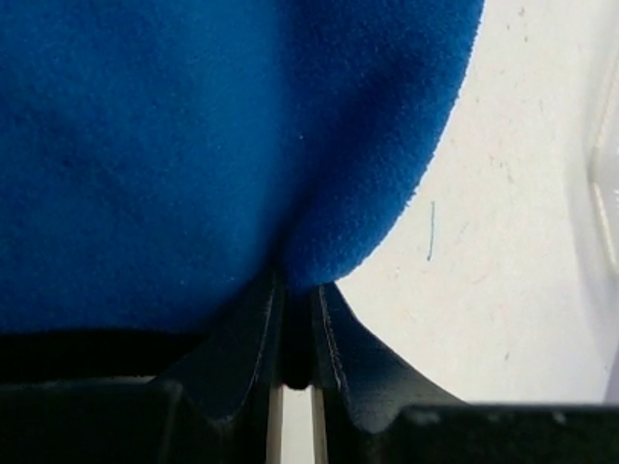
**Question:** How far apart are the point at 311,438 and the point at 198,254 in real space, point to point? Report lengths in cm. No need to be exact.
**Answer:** Around 9 cm

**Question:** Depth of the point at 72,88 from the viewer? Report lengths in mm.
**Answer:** Around 106 mm

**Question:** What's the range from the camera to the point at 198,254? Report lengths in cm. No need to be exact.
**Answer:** Around 14 cm

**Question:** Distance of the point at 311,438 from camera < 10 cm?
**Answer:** No

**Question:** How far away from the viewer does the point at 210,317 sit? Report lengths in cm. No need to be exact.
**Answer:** Around 14 cm

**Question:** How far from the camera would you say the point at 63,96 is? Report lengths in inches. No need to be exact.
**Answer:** Around 4 in

